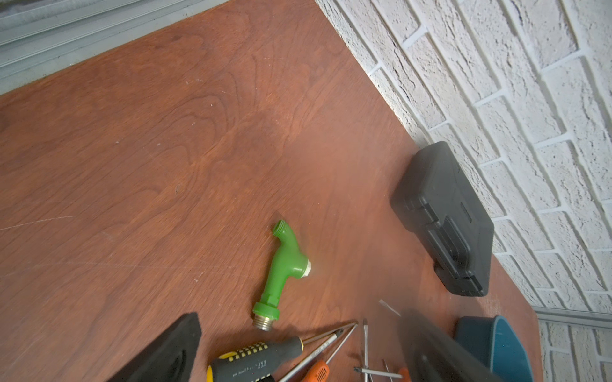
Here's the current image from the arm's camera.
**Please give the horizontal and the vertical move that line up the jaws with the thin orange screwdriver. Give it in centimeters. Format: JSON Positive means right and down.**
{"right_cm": 1.7, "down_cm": 17.8}

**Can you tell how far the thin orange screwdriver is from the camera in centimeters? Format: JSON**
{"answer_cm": 23.4}

